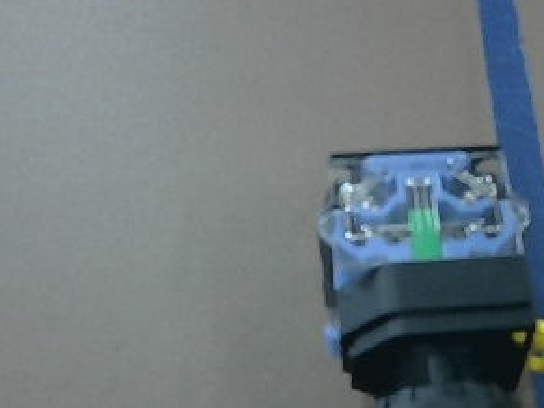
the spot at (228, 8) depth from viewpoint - 22 cm.
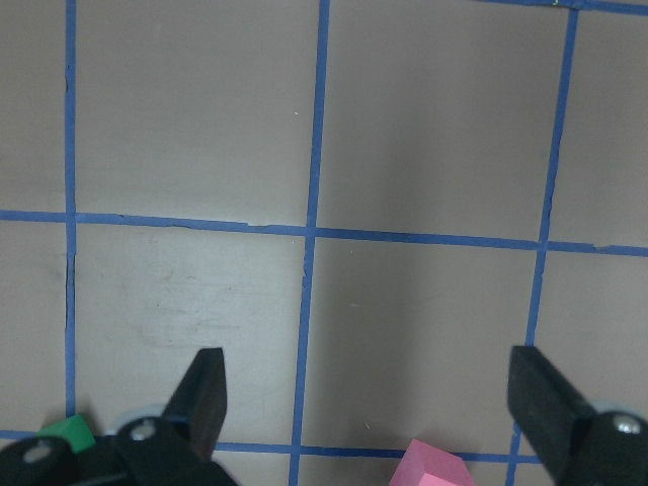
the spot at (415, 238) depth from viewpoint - 48 cm.
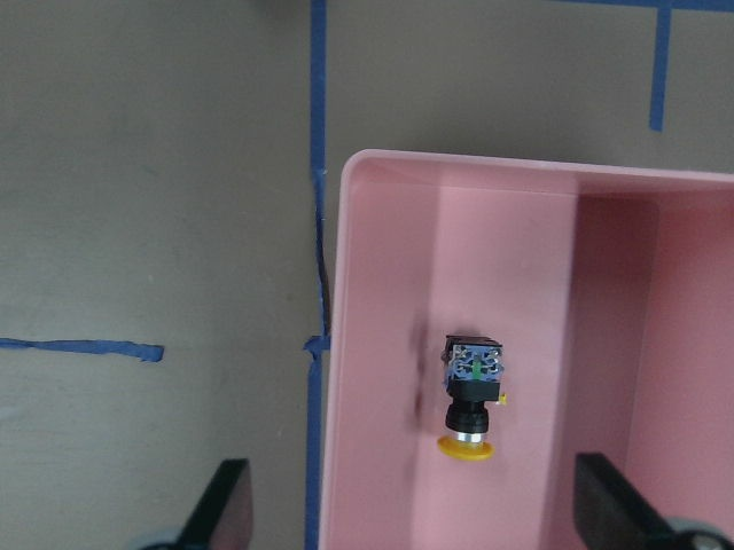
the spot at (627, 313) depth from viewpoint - 38 cm.
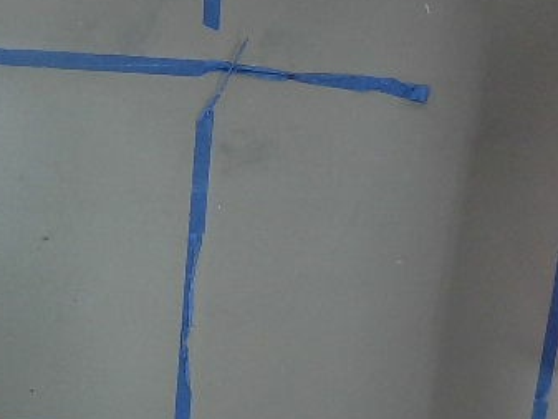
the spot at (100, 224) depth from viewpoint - 46 cm.
